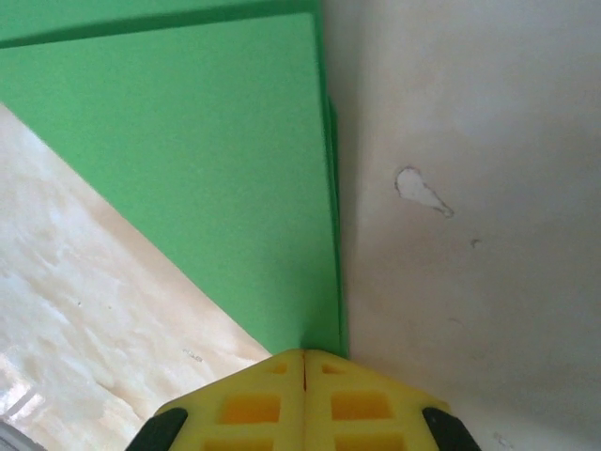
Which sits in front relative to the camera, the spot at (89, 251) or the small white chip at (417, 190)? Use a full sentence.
Comparing how far the spot at (89, 251) and the small white chip at (417, 190) are from the camera, the nearer is the small white chip at (417, 190).
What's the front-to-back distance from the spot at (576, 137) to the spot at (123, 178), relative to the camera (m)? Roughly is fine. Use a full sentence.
Measured from the camera, the spot at (123, 178) sits behind the spot at (576, 137) by 0.03 m.
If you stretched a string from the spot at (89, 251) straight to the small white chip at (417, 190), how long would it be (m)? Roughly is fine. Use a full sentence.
The spot at (89, 251) and the small white chip at (417, 190) are 0.10 m apart.
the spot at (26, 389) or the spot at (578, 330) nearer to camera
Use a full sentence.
Depth-wise, of the spot at (26, 389) and the spot at (578, 330), the nearer is the spot at (578, 330).
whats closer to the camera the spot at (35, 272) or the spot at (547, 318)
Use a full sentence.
Of the spot at (35, 272) and the spot at (547, 318), the camera is closer to the spot at (547, 318).
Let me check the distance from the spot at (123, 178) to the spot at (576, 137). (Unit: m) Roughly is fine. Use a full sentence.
The real-world distance between the spot at (123, 178) and the spot at (576, 137) is approximately 0.09 m.
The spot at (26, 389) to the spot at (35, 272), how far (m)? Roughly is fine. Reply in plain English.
Straight-line distance, the spot at (26, 389) to the spot at (35, 272): 0.09 m.
